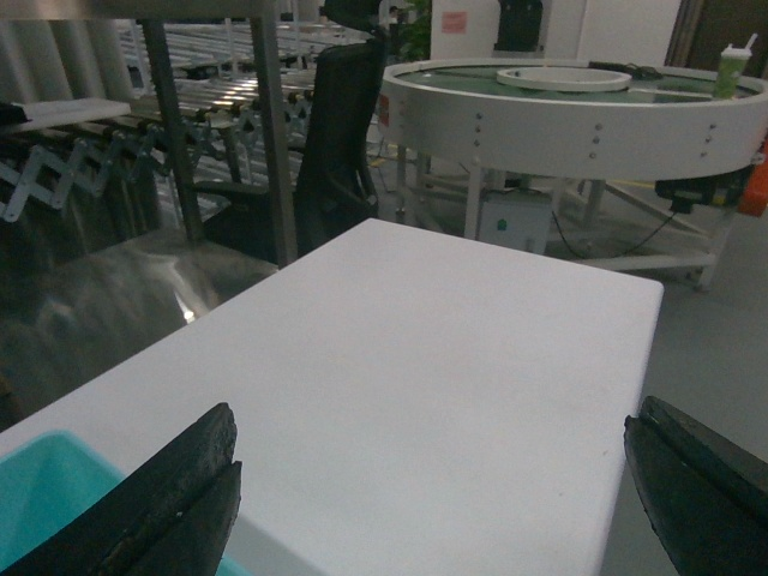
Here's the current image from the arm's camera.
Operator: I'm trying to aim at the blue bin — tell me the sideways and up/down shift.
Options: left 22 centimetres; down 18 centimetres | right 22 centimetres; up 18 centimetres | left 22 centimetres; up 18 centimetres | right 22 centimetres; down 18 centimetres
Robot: left 22 centimetres; down 18 centimetres
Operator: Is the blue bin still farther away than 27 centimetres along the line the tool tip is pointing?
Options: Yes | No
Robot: No
